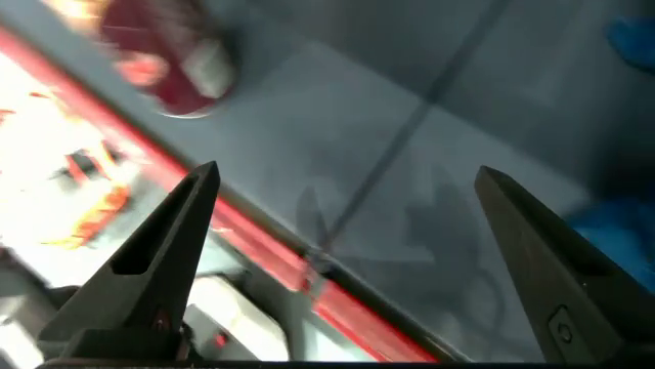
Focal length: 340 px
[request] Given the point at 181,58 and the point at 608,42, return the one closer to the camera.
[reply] the point at 181,58
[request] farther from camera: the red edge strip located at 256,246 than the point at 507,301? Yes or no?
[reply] yes
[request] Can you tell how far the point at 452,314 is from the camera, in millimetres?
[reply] 190 millimeters
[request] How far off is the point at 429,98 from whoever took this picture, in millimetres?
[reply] 234 millimeters
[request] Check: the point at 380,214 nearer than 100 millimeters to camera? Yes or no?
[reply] no
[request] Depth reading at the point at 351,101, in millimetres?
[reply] 238 millimeters
